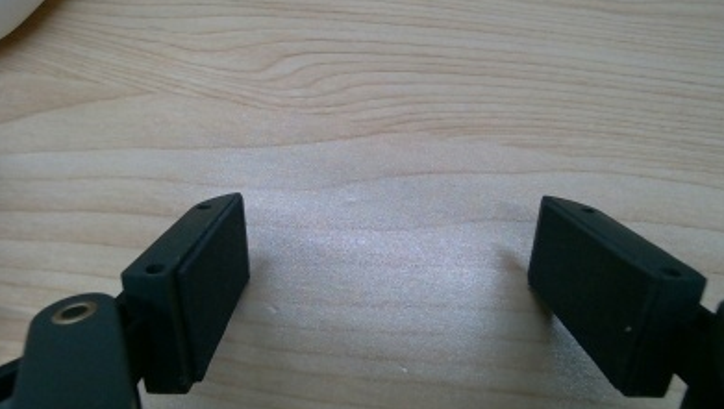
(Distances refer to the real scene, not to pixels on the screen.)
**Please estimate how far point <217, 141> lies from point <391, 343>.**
8 cm

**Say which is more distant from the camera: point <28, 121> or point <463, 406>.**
point <28, 121>

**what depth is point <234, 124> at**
13 cm

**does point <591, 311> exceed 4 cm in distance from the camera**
yes

